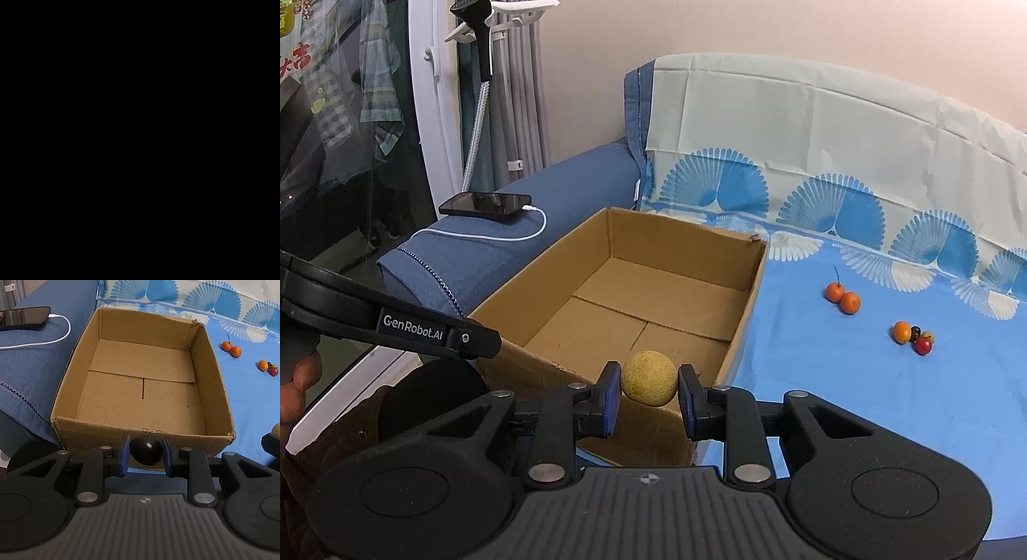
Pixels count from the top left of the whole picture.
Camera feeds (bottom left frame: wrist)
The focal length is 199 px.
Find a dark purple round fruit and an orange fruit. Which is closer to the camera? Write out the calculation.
Dark purple round fruit: pixel (146, 451), depth: about 13.0 cm
Orange fruit: pixel (262, 365), depth: about 60.5 cm
Comparison: 13.0 < 60.5
Answer: dark purple round fruit
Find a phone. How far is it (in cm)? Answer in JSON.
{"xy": [16, 319], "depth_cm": 33.1}
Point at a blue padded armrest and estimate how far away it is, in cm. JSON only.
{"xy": [19, 362], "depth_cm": 28.8}
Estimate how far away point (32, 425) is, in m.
0.277
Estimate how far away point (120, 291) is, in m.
0.715
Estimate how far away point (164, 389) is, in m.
0.459
